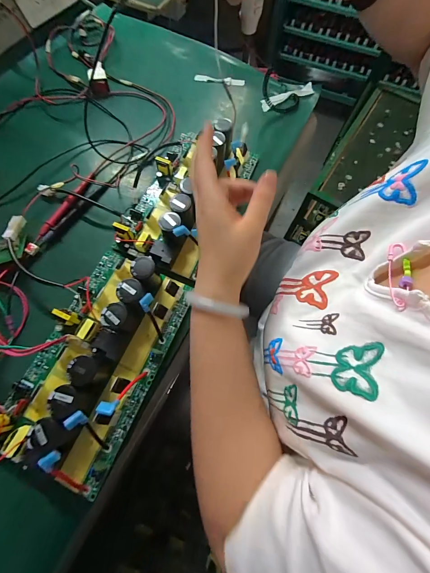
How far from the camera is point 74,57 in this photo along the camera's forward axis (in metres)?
0.47

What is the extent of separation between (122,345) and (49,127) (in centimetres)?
39.4

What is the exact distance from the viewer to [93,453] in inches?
12.61

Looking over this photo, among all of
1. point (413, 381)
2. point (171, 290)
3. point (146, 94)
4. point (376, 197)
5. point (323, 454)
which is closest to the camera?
point (413, 381)

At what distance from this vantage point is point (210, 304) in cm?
23.6

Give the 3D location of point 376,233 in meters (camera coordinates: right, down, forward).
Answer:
(0.145, -0.049, 0.238)

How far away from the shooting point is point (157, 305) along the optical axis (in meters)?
0.33

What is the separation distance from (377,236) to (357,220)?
23mm

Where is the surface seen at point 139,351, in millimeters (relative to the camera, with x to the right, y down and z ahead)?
(-92, 76, 345)

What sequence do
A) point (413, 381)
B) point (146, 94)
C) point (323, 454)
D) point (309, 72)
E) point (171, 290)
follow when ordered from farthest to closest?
point (309, 72), point (146, 94), point (171, 290), point (323, 454), point (413, 381)

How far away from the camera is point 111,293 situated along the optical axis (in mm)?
364

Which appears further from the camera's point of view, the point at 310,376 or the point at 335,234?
the point at 335,234

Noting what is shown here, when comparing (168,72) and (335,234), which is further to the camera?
(168,72)

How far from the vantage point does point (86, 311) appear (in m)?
0.35

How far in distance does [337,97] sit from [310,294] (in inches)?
57.15

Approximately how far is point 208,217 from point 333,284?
12.8 centimetres

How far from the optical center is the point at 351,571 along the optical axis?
0.482 feet

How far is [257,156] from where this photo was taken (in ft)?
1.42

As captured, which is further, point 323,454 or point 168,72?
point 168,72

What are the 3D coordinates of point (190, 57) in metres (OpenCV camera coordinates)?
(-0.049, -0.454, 0.488)

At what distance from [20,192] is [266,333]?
408 mm

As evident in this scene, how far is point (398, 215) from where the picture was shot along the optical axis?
229 mm

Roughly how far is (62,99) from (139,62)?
0.537 feet
